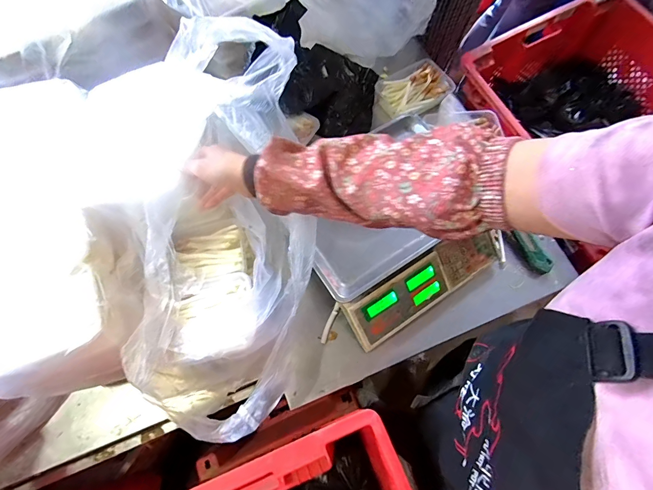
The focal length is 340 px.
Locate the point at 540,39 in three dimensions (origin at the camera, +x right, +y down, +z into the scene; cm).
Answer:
(52.2, -49.9, 82.4)

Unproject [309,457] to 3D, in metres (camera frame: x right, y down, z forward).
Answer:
(-0.023, 0.295, 0.469)

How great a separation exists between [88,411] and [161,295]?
26.2cm

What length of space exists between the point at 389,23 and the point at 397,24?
0.022 metres

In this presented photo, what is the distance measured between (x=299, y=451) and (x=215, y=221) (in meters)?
0.384

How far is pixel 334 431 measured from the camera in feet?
1.569

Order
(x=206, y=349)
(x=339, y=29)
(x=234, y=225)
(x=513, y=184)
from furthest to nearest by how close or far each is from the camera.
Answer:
(x=339, y=29), (x=234, y=225), (x=206, y=349), (x=513, y=184)

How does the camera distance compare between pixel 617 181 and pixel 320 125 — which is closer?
pixel 617 181

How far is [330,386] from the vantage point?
581 mm

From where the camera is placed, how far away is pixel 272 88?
39.8 cm

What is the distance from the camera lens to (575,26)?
807 mm

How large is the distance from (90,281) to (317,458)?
0.392 meters

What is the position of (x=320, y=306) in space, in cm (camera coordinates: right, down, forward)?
(-1.1, 11.3, 61.8)

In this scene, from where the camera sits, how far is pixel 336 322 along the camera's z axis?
2.000 feet

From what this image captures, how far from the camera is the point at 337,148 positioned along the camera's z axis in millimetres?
371

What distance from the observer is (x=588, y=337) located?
23.4cm

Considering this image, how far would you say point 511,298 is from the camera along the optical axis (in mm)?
652

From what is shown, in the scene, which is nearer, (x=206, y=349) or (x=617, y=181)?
(x=617, y=181)

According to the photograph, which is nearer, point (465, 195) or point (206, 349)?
point (465, 195)

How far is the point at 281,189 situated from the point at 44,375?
374 millimetres

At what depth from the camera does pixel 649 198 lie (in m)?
0.211

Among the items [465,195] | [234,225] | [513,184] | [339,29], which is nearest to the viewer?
[513,184]

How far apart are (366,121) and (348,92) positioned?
87 mm
